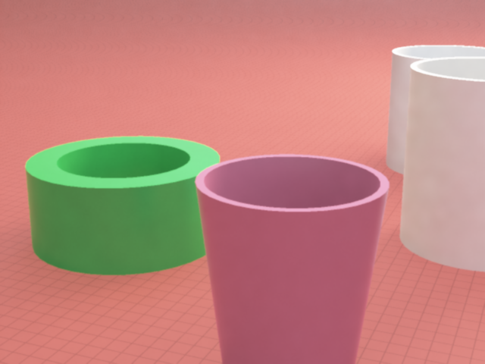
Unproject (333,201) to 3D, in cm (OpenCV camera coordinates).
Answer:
(3.6, 0.8, 30.2)

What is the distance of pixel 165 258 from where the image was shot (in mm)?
406

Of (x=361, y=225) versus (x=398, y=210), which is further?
(x=398, y=210)

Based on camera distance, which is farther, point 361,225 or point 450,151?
point 450,151

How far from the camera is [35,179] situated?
40.6 centimetres

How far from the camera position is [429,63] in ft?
1.46

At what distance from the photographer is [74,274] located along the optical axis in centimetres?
40.3

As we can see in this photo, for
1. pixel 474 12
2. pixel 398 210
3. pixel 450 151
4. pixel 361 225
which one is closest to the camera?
pixel 361 225

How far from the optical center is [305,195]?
307 mm

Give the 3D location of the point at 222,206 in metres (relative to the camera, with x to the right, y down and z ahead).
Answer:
(-0.007, 0.008, 0.252)

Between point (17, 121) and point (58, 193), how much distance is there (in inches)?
15.06

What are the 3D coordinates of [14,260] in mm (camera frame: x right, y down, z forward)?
(-126, 43, 420)

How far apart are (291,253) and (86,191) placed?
0.559 ft

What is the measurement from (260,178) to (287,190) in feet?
0.04

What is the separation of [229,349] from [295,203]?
0.216 ft

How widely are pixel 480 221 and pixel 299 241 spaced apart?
0.18 m

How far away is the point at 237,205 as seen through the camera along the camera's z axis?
247mm

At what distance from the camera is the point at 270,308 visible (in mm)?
258

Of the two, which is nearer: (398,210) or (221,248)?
(221,248)

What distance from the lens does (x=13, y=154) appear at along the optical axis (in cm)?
63.3

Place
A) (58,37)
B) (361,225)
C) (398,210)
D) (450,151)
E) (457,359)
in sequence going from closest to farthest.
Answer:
(361,225) → (457,359) → (450,151) → (398,210) → (58,37)

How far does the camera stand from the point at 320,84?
948 mm

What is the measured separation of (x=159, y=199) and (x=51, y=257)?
70mm
